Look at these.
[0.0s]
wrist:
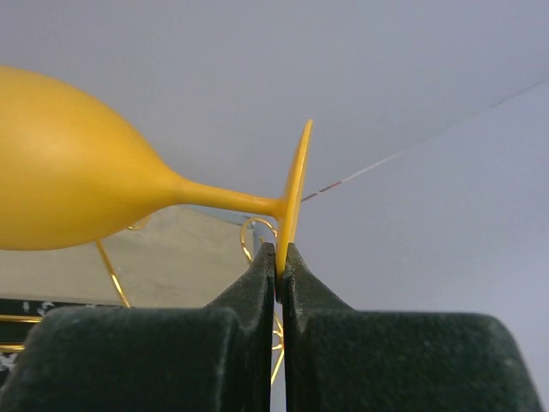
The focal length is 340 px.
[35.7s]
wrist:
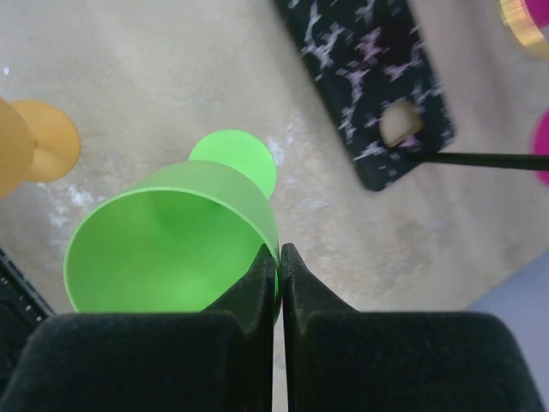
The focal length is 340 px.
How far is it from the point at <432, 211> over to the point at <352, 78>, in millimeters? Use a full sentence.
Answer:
The distance from the point at <432, 211> to the point at <352, 78> is 213 mm.
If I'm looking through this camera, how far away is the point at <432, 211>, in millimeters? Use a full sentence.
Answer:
From where the picture was taken, the point at <432, 211> is about 457 mm away.
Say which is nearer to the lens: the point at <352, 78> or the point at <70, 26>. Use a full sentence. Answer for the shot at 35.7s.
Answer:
From the camera's viewpoint, the closer of the point at <352, 78> and the point at <70, 26> is the point at <70, 26>.
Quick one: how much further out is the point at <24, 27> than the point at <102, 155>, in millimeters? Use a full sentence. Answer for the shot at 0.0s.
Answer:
With the point at <102, 155> set to zero depth, the point at <24, 27> sits at 226 mm.
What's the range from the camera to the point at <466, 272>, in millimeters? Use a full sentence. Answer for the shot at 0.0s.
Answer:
The estimated depth of the point at <466, 272> from the camera is 479 mm.
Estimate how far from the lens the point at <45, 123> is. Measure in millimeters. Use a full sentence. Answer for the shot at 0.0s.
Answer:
The camera is separated from the point at <45, 123> by 117 mm.
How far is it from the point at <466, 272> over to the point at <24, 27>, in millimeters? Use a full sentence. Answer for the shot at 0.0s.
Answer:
From the point at <466, 272> to the point at <24, 27> it is 617 mm.
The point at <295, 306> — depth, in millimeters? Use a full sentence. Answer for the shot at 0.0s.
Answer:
In camera coordinates, the point at <295, 306> has a depth of 78 mm.
